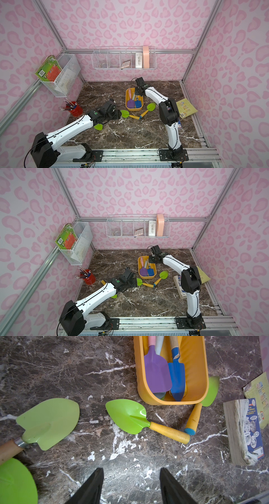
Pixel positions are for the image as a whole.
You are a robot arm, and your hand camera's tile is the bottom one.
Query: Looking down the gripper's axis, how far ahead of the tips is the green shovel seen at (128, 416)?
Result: 13.9 cm.
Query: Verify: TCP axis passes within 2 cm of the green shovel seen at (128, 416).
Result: Yes.
